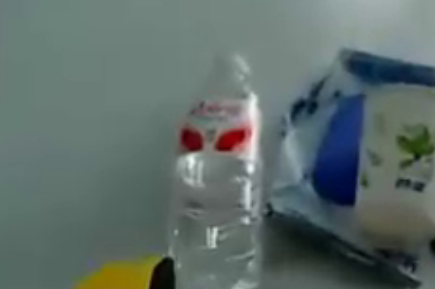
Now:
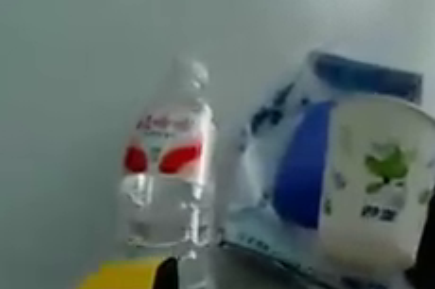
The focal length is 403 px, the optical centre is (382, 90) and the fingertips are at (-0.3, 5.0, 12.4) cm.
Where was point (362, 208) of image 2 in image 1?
[395, 181]
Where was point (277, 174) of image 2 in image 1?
[315, 157]
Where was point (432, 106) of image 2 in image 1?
out of view
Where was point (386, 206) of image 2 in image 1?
[417, 179]
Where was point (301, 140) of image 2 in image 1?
[335, 129]
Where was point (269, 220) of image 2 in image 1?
[309, 196]
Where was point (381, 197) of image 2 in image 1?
[412, 171]
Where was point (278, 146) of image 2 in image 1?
[315, 133]
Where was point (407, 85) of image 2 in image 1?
[431, 79]
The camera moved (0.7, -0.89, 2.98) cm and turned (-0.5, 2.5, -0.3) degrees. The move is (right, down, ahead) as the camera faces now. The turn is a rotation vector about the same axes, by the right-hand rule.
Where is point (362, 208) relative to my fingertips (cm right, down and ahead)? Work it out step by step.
In image 1: (395, 181)
Lens distortion: small
Without the rotation = (395, 181) rotated by (0.5, -2.5, 0.3) degrees = (377, 177)
Parallax in y = 177 - 208 = -31 px
Pixels from centre = 177 - 90 = 87 px
Depth = (focal length * move down - pixels from centre * move ahead) / parallax = (403 * (-0.89) - 87 * 2.98) / (-31) = (-358.67 - 259.26) / (-31) = -617.93 / (-31) = 19.9 cm
Right of the camera ~ -1.0 cm
Down from the camera ~ 6.0 cm
Offset = (right, down, depth) - fingertips = (-1.0, 6.0, 19.9) - (-0.3, 5.0, 12.4) = (-0.7, 1.0, 7.5) cm
Would the fingertips close on that exact spot? no
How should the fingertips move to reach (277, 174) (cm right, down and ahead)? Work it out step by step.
In image 1: (315, 157)
Lens distortion: too large to triangulate
Depth by eye ~ 25.0 cm
Right of the camera ~ -6.8 cm
Down from the camera ~ 5.4 cm
Offset = (right, down, depth) - fingertips = (-6.8, 5.4, 25.0) - (-0.3, 5.0, 12.4) = (-6.5, 0.4, 12.6) cm
Would the fingertips close on that exact spot? no
